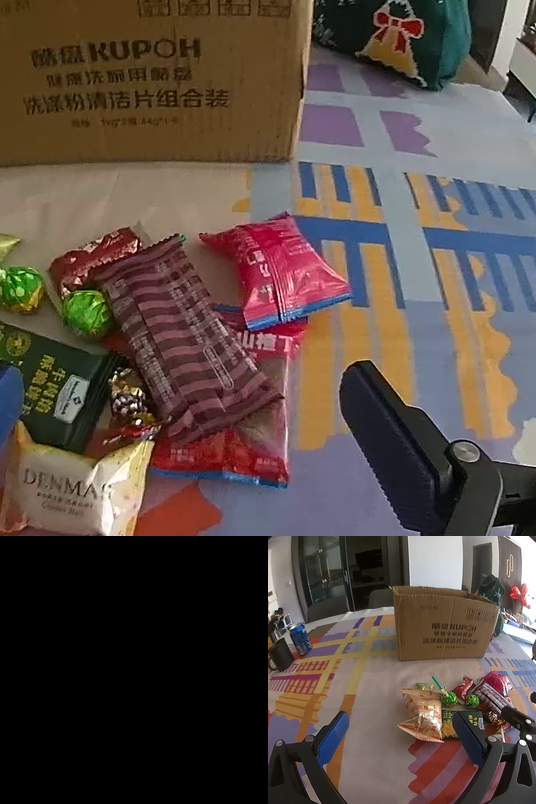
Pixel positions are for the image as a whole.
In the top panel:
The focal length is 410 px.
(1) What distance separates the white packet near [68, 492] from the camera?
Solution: It's 11.8 centimetres away.
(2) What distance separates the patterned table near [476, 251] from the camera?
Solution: It's 24.9 centimetres away.
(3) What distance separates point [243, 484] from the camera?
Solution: It's 15.4 centimetres away.
